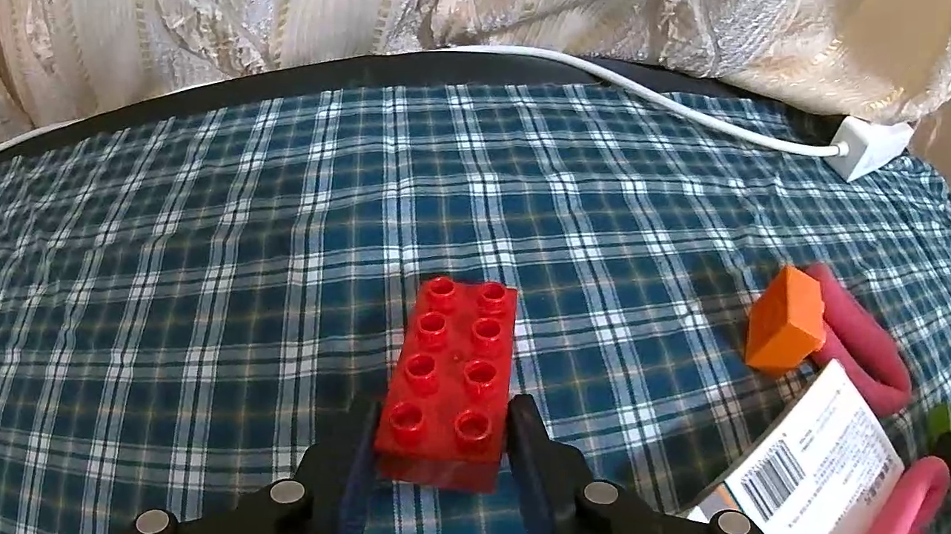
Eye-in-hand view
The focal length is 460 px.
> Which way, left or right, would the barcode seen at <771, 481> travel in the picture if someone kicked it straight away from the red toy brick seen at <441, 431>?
right
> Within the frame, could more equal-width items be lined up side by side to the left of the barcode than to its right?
yes
